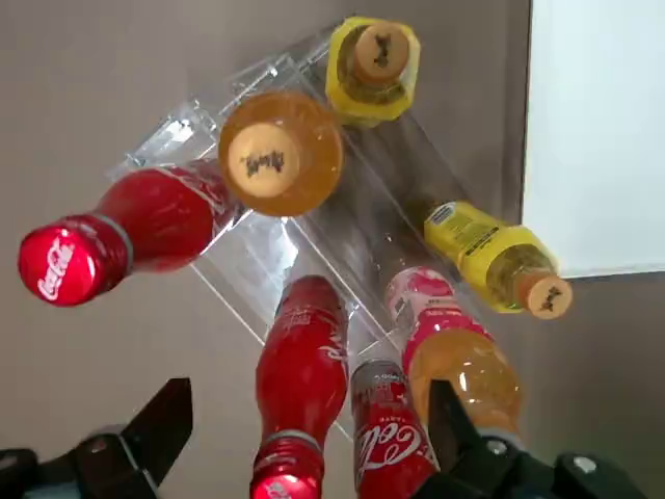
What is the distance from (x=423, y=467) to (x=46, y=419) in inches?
21.04

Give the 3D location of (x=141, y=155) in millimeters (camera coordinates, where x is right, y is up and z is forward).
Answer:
(-138, 72, 288)

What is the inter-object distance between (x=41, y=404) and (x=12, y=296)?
151mm

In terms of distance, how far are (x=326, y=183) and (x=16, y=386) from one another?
55.1 cm

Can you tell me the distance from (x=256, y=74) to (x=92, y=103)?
18.0 cm

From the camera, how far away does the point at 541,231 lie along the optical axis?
0.464 meters

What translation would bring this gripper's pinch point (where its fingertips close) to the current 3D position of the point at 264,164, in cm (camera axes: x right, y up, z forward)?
(-1.9, 8.6, 0.2)

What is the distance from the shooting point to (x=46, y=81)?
16.67 inches

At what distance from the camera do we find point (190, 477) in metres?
0.558

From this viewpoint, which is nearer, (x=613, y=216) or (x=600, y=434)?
(x=613, y=216)

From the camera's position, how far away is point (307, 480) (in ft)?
0.491

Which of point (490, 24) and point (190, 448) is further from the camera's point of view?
point (190, 448)

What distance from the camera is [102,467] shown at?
0.088m

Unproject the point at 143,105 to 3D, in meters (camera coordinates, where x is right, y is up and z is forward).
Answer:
(-0.204, 0.161, 0.430)

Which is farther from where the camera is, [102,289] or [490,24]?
[490,24]

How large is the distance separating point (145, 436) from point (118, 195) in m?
0.099

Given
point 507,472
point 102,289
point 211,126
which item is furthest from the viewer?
point 211,126

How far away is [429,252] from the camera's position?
473 mm

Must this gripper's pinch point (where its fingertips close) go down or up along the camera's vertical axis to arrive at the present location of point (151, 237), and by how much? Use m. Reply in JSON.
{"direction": "up", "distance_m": 0.058}

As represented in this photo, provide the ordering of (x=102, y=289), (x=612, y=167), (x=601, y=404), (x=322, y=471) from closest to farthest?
(x=102, y=289) < (x=322, y=471) < (x=612, y=167) < (x=601, y=404)

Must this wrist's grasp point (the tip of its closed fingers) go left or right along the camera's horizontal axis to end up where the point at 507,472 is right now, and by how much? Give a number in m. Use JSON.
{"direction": "right", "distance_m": 0.046}

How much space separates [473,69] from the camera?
0.421 metres

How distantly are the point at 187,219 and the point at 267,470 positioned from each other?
0.360 feet

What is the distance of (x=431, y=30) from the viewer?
1.349ft

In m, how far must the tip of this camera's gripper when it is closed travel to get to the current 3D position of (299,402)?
0.036

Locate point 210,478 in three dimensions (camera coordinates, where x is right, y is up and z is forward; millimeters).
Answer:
(-173, -312, 559)

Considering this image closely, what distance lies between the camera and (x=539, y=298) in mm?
253
